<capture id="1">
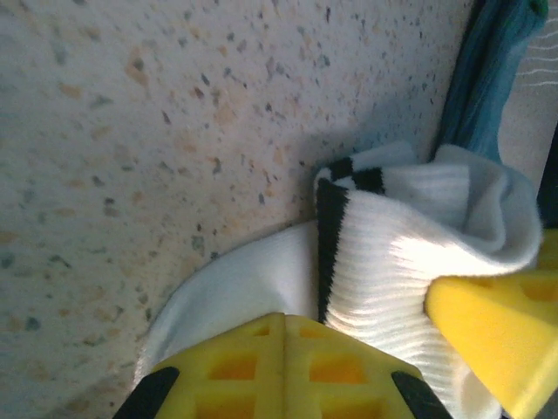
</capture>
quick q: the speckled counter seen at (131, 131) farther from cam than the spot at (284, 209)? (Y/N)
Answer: N
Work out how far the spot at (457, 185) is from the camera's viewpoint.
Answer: 10.2 cm
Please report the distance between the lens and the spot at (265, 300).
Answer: 8.9 cm
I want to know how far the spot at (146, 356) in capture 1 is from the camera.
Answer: 7.3 cm
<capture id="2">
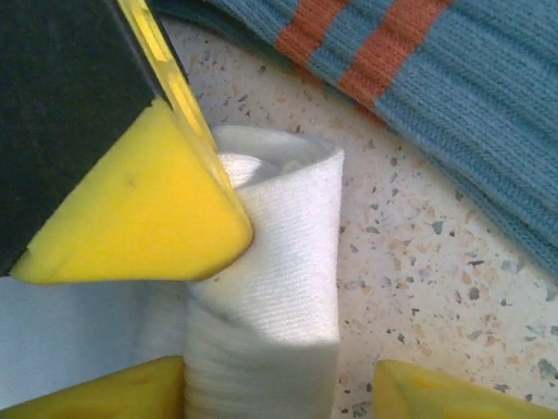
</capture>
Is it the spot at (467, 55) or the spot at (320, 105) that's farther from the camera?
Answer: The spot at (320, 105)
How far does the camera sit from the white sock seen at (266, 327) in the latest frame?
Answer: 8.3 cm
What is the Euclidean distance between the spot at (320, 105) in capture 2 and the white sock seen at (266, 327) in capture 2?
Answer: 5.8 cm
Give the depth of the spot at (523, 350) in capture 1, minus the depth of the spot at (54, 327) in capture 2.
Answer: -4.5 cm
